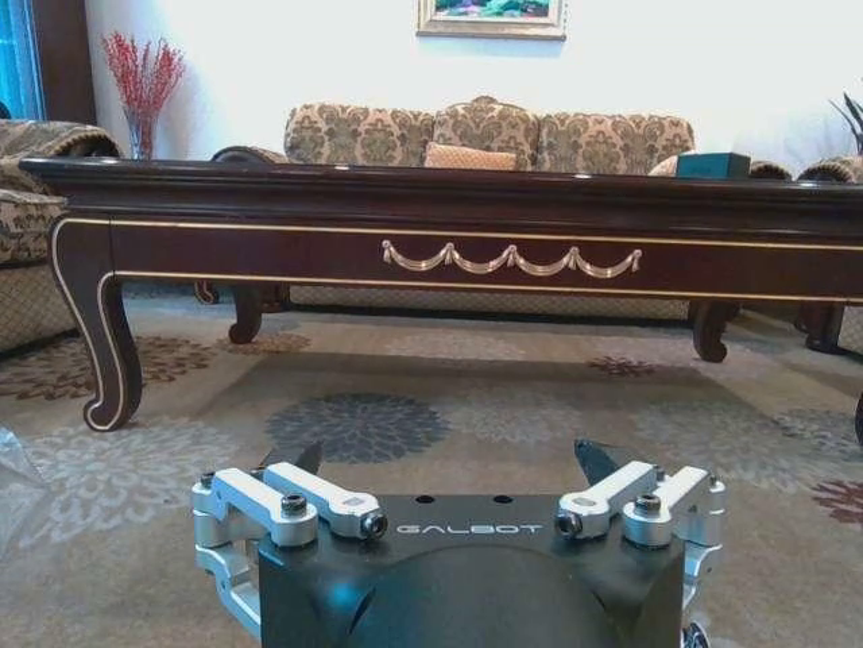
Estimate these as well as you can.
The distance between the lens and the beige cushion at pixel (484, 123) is 2.67 metres.
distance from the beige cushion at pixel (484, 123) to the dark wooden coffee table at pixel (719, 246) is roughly 1.97 metres
